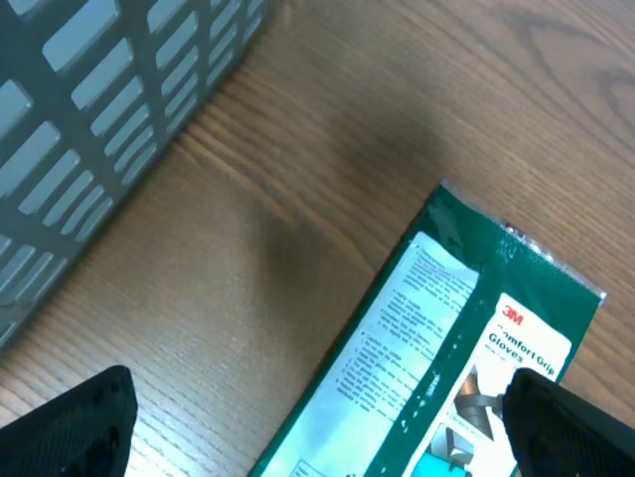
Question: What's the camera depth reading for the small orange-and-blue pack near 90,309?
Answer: I don't see any small orange-and-blue pack in this image.

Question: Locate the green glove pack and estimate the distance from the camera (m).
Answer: 447,358, 0.268 metres

